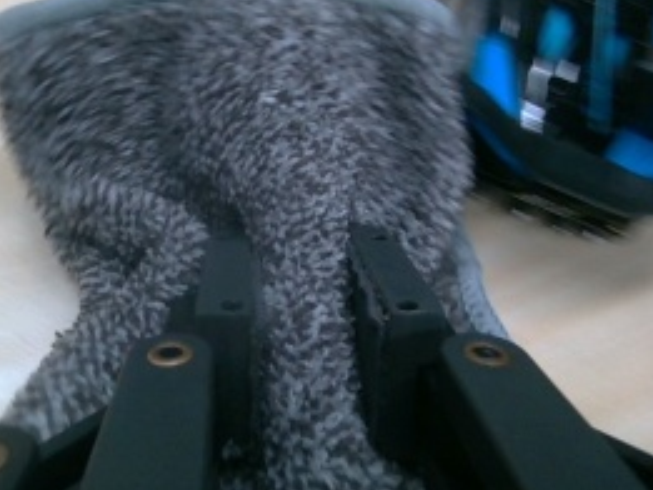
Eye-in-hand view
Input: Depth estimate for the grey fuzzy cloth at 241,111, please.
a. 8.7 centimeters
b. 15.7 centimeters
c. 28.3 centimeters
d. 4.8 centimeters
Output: a
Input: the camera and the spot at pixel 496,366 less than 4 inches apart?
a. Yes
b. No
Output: a
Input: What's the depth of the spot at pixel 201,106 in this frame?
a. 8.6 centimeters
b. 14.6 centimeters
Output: a
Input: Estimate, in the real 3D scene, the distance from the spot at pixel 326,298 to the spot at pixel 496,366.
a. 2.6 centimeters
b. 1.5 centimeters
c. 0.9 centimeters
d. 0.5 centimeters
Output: a
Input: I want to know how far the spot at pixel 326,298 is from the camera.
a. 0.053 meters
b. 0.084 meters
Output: b
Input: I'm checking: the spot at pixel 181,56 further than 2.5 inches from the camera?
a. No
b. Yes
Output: b
